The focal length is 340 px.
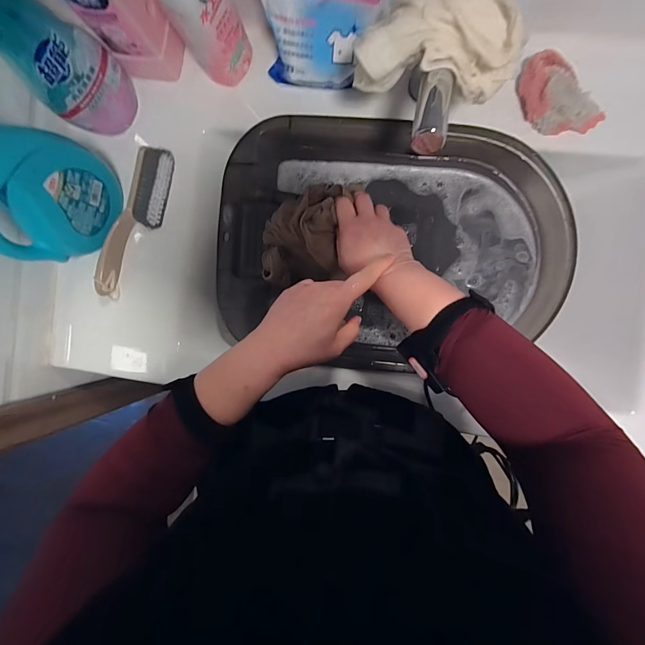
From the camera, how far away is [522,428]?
26.7 centimetres

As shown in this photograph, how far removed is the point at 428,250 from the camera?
509 mm

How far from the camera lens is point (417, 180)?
49.5cm

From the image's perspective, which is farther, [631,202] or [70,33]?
[631,202]

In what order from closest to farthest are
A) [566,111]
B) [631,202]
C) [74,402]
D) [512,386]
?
1. [512,386]
2. [566,111]
3. [631,202]
4. [74,402]

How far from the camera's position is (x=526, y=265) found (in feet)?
1.586

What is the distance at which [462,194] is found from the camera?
488 millimetres

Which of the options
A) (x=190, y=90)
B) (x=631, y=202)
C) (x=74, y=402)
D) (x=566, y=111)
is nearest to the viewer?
(x=566, y=111)

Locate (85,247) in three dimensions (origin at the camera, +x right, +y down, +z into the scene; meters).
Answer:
(-0.318, -0.100, 0.452)

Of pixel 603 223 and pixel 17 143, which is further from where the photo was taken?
pixel 603 223

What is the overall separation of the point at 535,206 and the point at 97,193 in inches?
23.18

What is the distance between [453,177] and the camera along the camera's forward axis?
490mm

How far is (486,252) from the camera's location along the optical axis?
19.14 inches

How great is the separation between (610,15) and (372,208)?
0.442 m

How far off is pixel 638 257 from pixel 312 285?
1.417 feet

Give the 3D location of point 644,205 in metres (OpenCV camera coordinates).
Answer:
(0.405, -0.147, 0.425)

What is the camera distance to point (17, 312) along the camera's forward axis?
0.468m

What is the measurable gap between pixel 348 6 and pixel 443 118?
18.9 centimetres

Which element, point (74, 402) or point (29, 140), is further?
point (74, 402)

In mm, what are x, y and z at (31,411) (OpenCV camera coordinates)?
(-425, 130, 493)

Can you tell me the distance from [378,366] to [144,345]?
18.31 inches

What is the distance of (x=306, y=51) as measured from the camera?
400 mm

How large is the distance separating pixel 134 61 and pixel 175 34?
0.217ft
